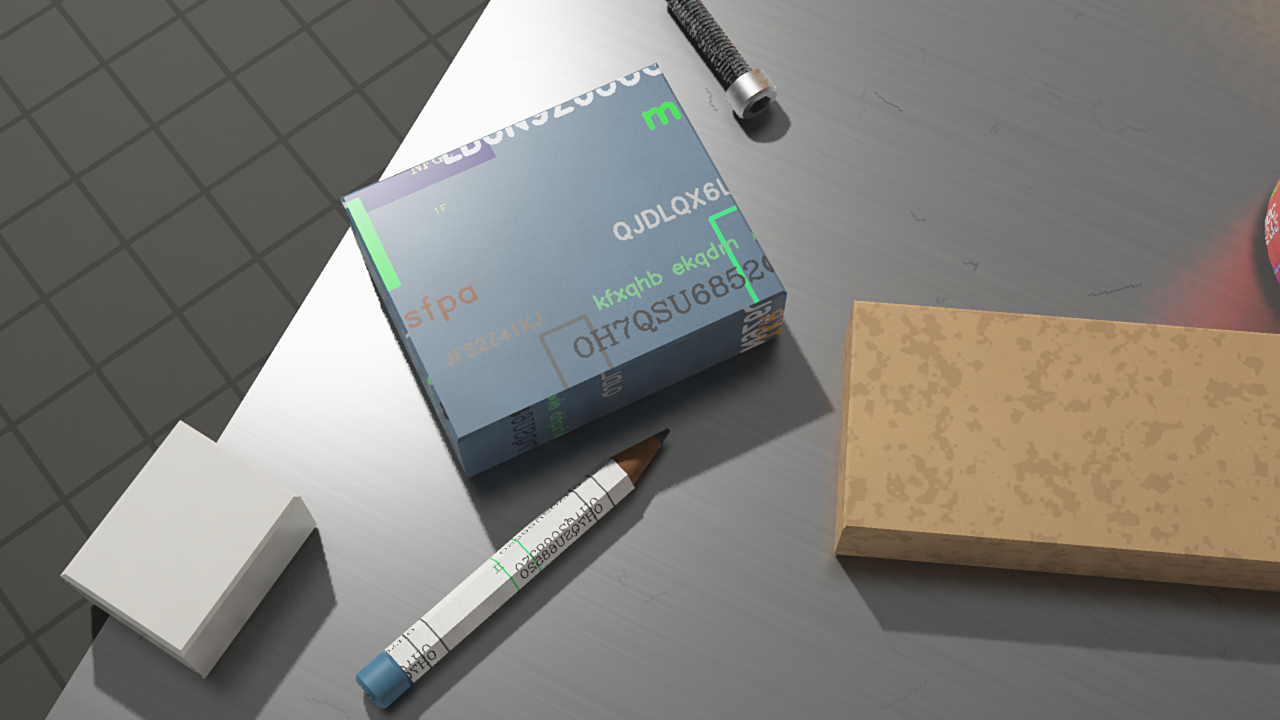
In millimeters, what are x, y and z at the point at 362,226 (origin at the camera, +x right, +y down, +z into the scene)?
(-68, -33, 443)

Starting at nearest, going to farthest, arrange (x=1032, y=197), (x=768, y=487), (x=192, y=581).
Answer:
(x=192, y=581), (x=768, y=487), (x=1032, y=197)

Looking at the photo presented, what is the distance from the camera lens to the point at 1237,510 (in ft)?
1.38

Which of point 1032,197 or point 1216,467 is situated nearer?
point 1216,467

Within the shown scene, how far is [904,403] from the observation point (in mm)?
432

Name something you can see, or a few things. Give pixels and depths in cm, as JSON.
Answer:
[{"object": "block", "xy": [191, 548], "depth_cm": 41.7}, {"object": "bolt", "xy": [726, 60], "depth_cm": 48.1}]

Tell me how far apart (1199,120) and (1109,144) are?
26 mm

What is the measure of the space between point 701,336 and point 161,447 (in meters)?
0.13

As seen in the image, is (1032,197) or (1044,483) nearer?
(1044,483)

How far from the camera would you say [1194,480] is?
0.42 meters

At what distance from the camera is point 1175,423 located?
0.43m

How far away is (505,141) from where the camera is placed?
1.483ft

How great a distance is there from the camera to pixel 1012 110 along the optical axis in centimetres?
48.6

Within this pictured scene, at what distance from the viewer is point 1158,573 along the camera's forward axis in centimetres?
43.1

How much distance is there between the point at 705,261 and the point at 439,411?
0.07m

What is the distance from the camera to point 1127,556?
0.42 meters

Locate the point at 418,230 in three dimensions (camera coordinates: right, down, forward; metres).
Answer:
(-0.054, -0.032, 0.443)

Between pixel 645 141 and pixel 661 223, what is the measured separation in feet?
0.07
